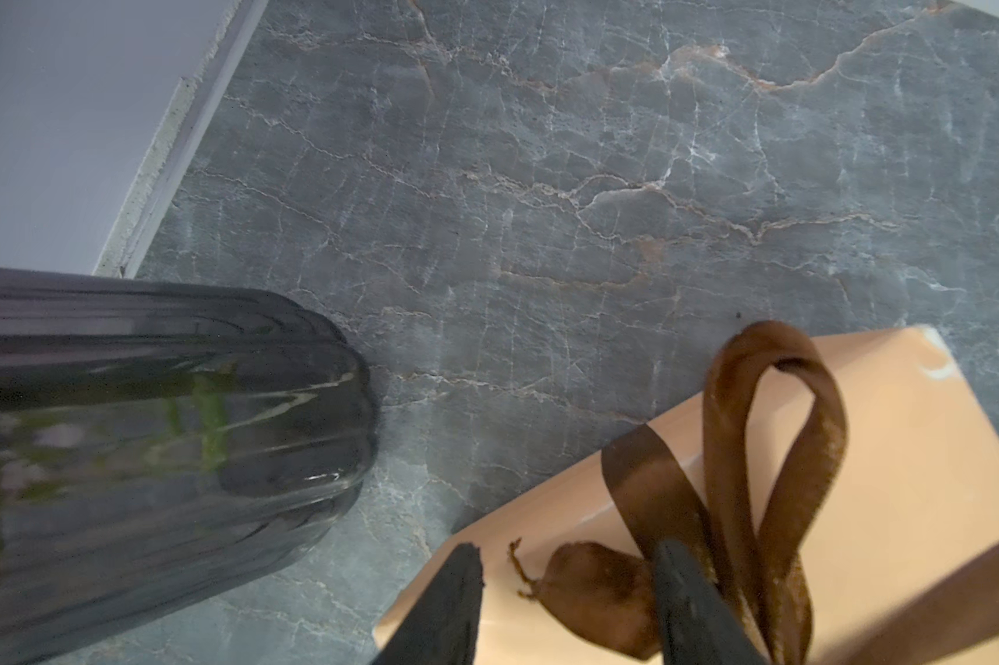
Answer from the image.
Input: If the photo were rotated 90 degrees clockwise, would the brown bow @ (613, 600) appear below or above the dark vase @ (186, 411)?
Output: below
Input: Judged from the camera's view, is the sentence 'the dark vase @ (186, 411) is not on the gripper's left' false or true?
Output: false
